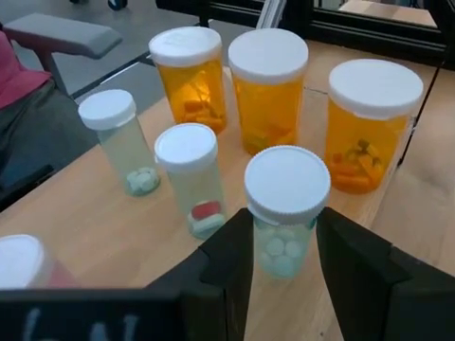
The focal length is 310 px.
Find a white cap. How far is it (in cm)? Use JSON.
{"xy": [287, 178], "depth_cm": 9.4}
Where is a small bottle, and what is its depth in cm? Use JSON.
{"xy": [106, 110], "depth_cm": 15.2}
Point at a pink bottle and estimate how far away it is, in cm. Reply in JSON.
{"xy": [11, 263], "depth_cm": 9.3}
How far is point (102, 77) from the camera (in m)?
1.94
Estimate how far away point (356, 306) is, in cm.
7.8
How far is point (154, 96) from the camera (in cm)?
181.2
